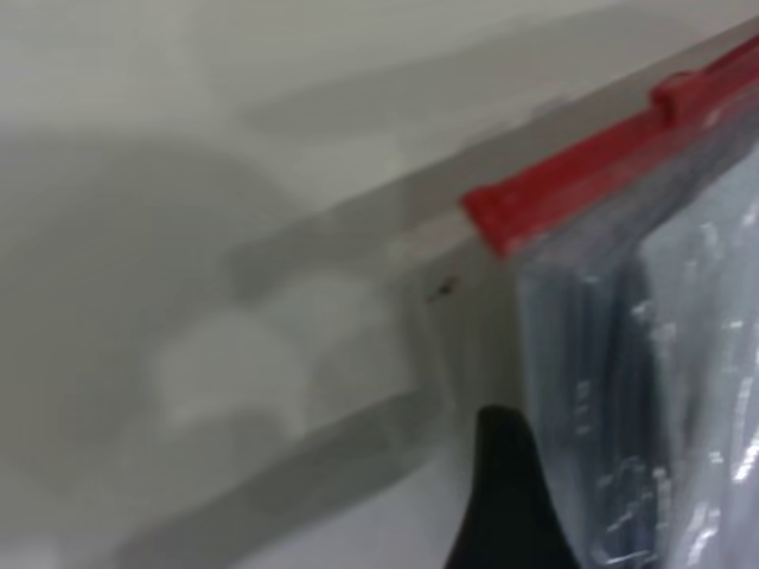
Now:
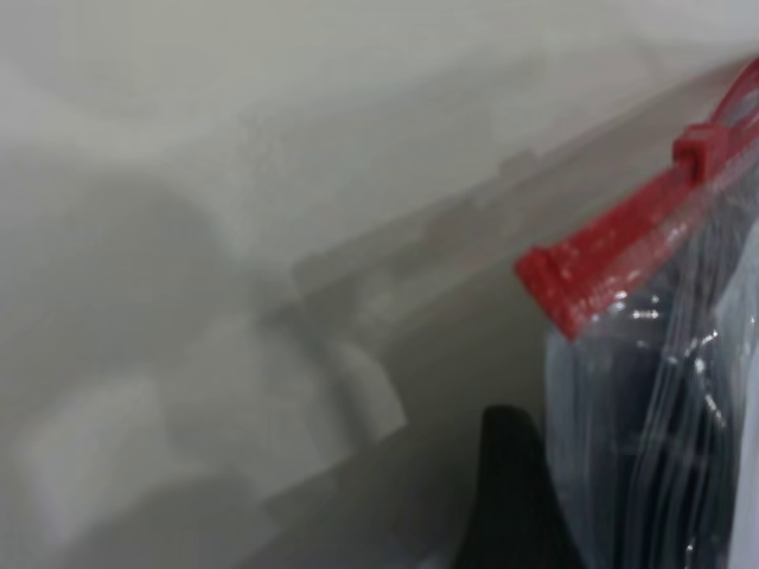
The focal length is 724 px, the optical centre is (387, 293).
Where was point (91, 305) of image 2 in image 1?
out of view
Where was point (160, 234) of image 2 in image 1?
out of view
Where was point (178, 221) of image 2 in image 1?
out of view
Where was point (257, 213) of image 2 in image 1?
out of view
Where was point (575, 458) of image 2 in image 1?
on the gripper
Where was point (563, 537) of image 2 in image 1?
on the gripper
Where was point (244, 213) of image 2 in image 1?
out of view
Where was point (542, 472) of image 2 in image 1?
on the gripper
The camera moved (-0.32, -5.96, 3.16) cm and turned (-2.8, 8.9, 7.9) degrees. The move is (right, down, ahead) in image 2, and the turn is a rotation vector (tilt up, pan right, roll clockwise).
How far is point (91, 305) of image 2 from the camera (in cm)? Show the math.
In image 1: out of view, so can't triangulate
Depth ≈ 8.2 cm
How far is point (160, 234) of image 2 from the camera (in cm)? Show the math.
In image 1: out of view, so can't triangulate
Depth ≈ 8.7 cm
